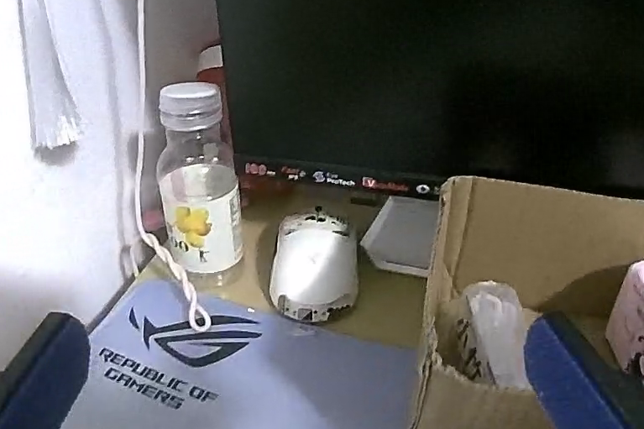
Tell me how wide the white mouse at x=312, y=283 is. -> about 5.8 cm
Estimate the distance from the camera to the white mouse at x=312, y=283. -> about 34.4 cm
